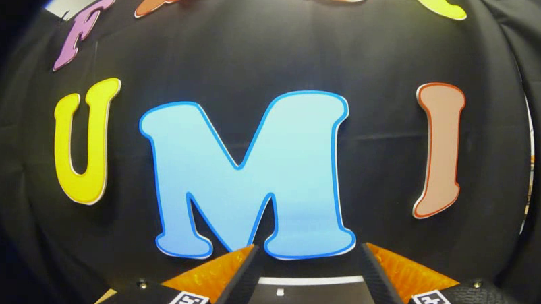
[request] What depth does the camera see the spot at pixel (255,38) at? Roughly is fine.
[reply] 35 centimeters
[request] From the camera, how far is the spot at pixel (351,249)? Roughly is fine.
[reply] 31 centimeters
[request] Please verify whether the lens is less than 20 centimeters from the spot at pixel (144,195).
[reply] No
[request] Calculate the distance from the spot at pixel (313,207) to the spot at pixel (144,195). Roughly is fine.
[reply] 31 centimeters
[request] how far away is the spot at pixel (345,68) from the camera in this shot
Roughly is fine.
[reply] 33 centimeters
